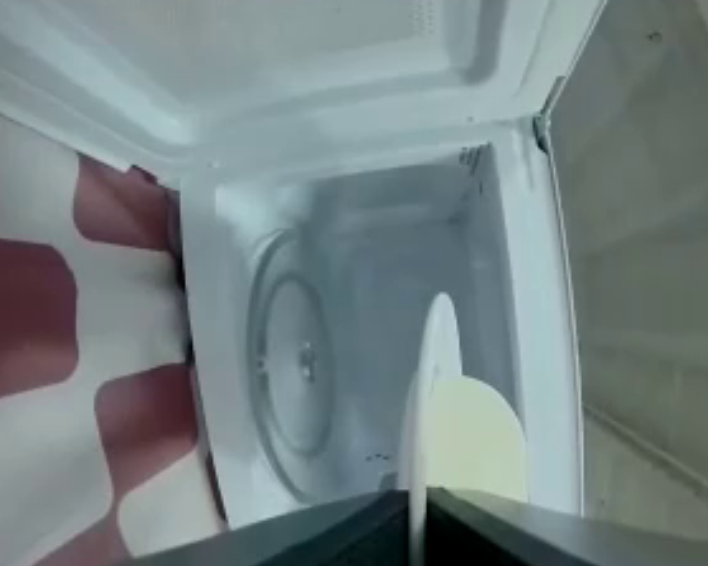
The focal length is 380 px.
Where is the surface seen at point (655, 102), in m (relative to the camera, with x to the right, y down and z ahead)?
(2.932, -1.849, 2.923)

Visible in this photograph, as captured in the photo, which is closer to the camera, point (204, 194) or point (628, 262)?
point (204, 194)

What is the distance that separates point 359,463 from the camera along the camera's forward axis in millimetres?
440

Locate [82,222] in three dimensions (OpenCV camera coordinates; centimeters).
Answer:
(-15.0, -3.4, 19.1)

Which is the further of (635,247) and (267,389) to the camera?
(635,247)

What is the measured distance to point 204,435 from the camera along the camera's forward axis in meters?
0.268

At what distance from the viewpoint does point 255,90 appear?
0.177 meters

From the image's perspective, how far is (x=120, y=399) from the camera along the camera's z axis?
0.666 ft

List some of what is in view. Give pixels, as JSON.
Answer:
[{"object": "plate", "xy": [435, 366]}, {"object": "pale food", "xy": [478, 432]}]

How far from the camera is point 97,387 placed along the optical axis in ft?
0.617

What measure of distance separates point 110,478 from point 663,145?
4.499m

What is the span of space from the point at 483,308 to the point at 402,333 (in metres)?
0.112

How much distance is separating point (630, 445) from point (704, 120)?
4.065m

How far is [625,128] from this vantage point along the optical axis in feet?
11.780

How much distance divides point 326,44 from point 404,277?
359 millimetres

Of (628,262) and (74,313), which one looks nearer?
(74,313)

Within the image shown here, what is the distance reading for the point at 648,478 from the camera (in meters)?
3.565

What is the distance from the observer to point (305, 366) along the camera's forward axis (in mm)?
370
